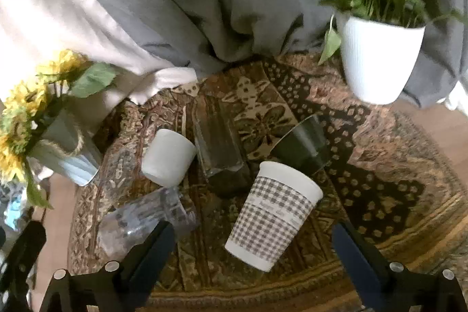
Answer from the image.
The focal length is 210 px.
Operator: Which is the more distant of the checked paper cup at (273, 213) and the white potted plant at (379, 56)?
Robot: white potted plant
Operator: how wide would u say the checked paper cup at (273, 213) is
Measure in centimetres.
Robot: 5.7
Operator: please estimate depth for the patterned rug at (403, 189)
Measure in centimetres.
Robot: 21.3
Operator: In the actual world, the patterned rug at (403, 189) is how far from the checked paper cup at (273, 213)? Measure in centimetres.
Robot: 17.4
